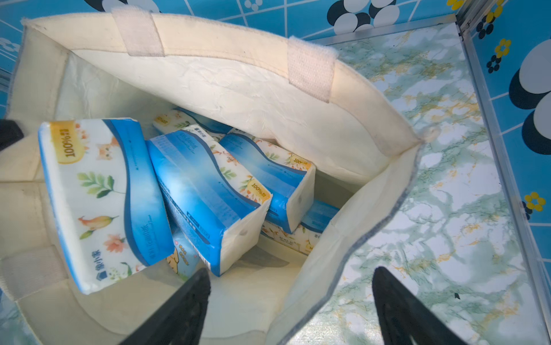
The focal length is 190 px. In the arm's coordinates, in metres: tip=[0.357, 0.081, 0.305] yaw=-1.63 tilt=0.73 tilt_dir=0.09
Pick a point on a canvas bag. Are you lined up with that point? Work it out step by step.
Canvas bag: pixel (131, 62)
Going straight down, the gripper lands at: (307, 238)
Error right in the picture ≈ -0.163 m
Error up in the picture ≈ 0.168 m
Picture right, in the arm's axes = (cos(yaw), sin(yaw)) = (cos(-1.63), sin(-1.63)) = (-0.059, -0.998)
Picture up, in the arm's axes = (-sin(yaw), cos(yaw)) = (0.998, -0.059)
Move = error right × picture right + error up × picture up = -0.163 × (-0.059, -0.998) + 0.168 × (0.998, -0.059) = (0.177, 0.153) m
Target = tip + move = (0.357, 0.081) + (0.177, 0.153) = (0.534, 0.234) m
Distance to move = √(0.177² + 0.153²) = 0.234 m
Lined up (within 0.02 m)? 0.234 ≥ 0.02, so no
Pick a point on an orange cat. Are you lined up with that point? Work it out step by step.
Orange cat: pixel (106, 147)
Going straight down, the gripper lands at: (307, 238)
Error right in the picture ≈ -0.173 m
Error up in the picture ≈ 0.086 m
Picture right, in the arm's axes = (cos(yaw), sin(yaw)) = (cos(-1.63), sin(-1.63)) = (-0.059, -0.998)
Picture up, in the arm's axes = (-sin(yaw), cos(yaw)) = (0.998, -0.059)
Move = error right × picture right + error up × picture up = -0.173 × (-0.059, -0.998) + 0.086 × (0.998, -0.059) = (0.096, 0.168) m
Target = tip + move = (0.357, 0.081) + (0.096, 0.168) = (0.453, 0.249) m
Distance to move = √(0.096² + 0.168²) = 0.193 m
Lined up (within 0.02 m)? 0.193 ≥ 0.02, so no
